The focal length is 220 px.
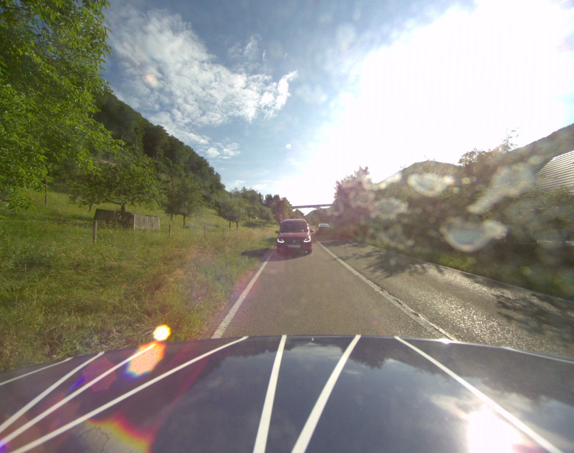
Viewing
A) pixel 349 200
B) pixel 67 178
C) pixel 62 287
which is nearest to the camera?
pixel 62 287

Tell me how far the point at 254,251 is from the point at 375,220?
14.1m

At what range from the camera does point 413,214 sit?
13.0 meters

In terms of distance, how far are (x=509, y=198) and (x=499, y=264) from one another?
3233 mm

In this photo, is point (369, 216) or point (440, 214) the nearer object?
point (440, 214)

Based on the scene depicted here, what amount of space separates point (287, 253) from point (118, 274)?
7.84 m

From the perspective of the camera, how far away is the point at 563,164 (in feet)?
62.7

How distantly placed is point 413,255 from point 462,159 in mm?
9982

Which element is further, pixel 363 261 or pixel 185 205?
pixel 185 205

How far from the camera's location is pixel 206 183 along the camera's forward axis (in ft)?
195

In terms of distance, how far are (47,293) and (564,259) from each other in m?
13.0

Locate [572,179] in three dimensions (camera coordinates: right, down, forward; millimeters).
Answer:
(21195, -3491, 16457)

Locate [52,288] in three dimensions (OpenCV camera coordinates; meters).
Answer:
(-4.58, 1.22, 4.22)

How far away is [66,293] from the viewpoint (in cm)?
427

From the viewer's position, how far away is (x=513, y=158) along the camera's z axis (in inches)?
540

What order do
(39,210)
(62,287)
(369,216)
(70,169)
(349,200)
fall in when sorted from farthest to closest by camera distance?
(349,200)
(369,216)
(39,210)
(70,169)
(62,287)

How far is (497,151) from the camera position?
13.0 metres

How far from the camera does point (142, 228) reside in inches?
488

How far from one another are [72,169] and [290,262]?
23.9ft

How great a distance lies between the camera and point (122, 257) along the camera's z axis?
6.25 meters

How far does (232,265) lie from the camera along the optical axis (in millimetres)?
8318

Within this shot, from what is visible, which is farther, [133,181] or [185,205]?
[185,205]

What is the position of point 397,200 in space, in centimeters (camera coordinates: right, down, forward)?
(1123, -260, 2240)
